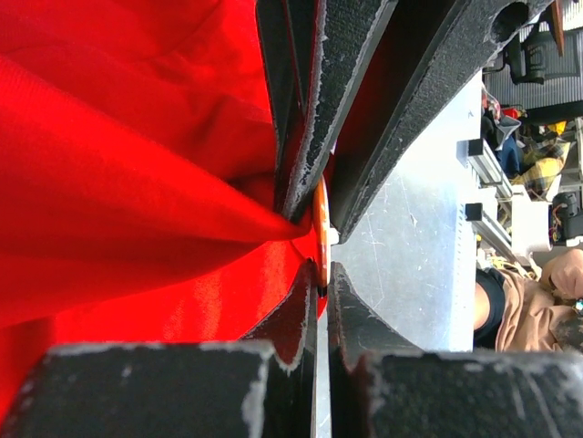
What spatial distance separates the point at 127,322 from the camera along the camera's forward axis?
0.184 meters

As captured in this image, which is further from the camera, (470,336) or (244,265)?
(470,336)

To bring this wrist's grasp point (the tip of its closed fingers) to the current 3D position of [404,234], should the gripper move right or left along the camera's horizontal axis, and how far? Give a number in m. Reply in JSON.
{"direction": "right", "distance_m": 0.114}

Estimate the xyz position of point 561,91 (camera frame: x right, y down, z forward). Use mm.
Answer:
(2433, -1148, 3307)

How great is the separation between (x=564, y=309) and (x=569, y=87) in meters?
3.323

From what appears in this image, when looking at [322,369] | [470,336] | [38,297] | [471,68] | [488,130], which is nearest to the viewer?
[322,369]

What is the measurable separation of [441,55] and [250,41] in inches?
6.98

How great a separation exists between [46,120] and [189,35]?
0.144m

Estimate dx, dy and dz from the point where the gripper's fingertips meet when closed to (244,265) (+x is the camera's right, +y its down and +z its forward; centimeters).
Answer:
(-4.0, 0.9, 9.1)

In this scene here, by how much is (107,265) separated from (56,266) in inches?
0.60

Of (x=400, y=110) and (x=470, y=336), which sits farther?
(x=470, y=336)

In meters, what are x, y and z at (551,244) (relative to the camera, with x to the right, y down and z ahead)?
(0.543, 0.052, 0.770)

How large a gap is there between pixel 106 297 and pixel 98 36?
114 millimetres

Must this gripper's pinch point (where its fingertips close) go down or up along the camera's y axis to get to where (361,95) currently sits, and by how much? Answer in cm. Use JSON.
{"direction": "up", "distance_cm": 5.5}

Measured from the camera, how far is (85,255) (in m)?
0.140

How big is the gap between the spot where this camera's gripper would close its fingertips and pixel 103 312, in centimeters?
9.9

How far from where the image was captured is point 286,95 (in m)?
0.124

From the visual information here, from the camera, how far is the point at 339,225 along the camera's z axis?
121mm

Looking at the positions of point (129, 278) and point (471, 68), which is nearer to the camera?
point (471, 68)

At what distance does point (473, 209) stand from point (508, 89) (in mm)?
3645

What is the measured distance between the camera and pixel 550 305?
89.2cm

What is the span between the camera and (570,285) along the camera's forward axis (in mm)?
873

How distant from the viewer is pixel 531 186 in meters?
1.162

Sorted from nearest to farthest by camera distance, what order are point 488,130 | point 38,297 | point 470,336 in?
point 38,297 → point 470,336 → point 488,130

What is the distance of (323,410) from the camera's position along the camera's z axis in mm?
82

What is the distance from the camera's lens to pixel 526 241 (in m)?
0.772

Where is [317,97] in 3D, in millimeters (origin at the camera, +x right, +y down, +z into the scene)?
(6, -29, 93)
